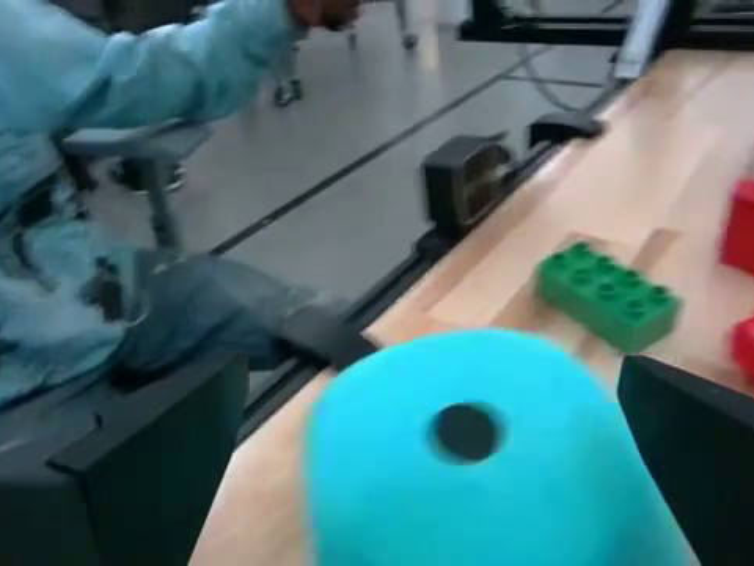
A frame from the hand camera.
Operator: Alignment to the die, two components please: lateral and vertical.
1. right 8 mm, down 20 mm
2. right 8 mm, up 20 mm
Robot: 1. right 8 mm, down 20 mm
